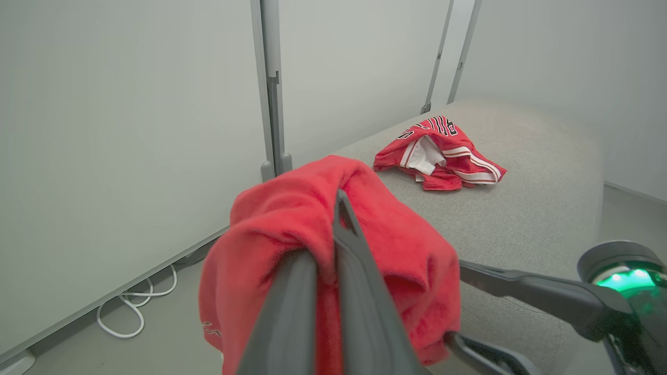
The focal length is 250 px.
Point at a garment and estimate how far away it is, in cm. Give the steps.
Location: (431, 151)
Opposite edges: (397, 138), (500, 179)
Size in the image = √((500 - 397)² + (179 - 138)²) = 111 px
True size ≈ 19.8 cm
Depth = focal length · true size / size in the image = 250 · 19.8 / 111 = 44.6 cm
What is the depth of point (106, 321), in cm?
58.8
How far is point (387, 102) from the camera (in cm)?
117.8
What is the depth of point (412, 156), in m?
0.478
